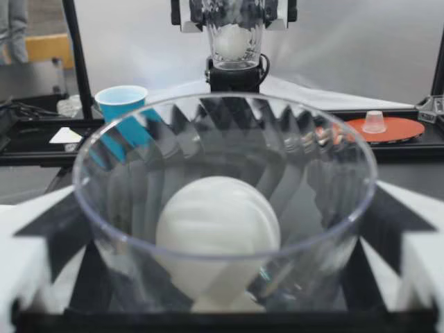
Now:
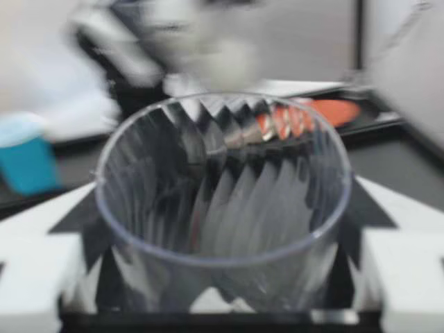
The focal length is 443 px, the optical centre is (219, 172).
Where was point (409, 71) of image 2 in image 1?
out of view
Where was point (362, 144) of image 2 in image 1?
[421, 159]
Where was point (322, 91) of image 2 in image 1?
[392, 109]
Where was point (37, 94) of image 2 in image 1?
[136, 73]
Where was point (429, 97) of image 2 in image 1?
out of view
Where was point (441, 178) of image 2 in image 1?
out of view
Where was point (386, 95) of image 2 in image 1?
out of view
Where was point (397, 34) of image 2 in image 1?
out of view
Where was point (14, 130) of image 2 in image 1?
[120, 95]
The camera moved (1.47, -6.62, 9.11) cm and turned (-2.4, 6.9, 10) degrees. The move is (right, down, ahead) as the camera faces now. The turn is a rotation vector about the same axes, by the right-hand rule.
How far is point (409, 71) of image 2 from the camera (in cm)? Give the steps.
Match in image 1: out of view, so can't triangulate
Estimated depth ~ 76.8 cm
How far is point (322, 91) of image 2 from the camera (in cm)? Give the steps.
Match in image 1: (392, 109)
Lens distortion: small
With the camera's turn undone = (392, 109) rotated by (2.4, -6.9, -10) degrees = (320, 69)
Shift in y = 69 - 91 = -22 px
Pixels from centre = 69 - 172 = -103 px
Depth = (focal length * move down - pixels from centre * move ahead) / shift = (443 * (-6.62) - (-103) * 9.11) / (-22) = (-2932.66 - (-938.33)) / (-22) = -1994.33 / (-22) = 90.7 cm
